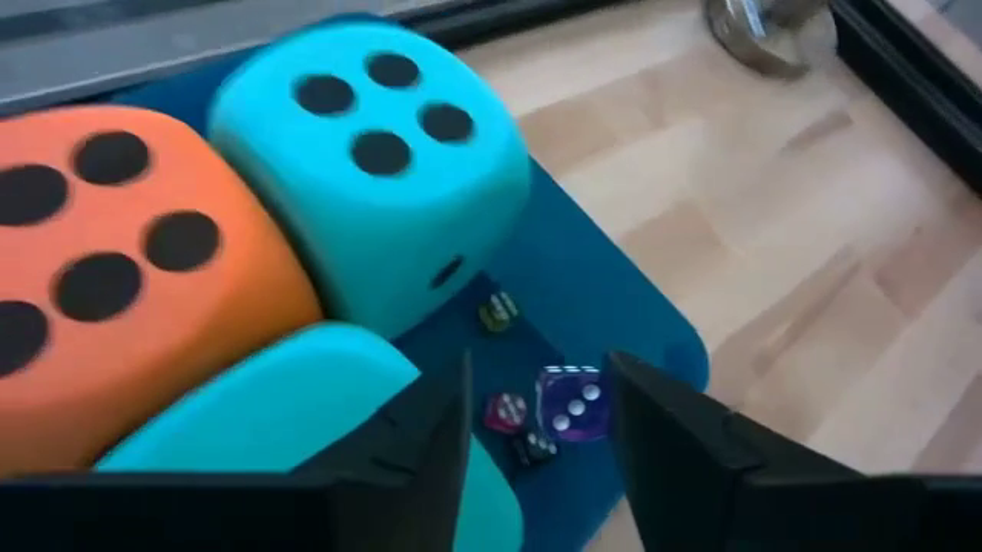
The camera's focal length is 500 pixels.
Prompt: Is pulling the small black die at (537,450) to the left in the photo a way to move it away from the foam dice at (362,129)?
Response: no

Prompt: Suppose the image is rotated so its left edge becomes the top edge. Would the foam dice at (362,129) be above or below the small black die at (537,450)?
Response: above

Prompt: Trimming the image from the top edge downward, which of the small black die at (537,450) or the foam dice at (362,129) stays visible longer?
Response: the small black die

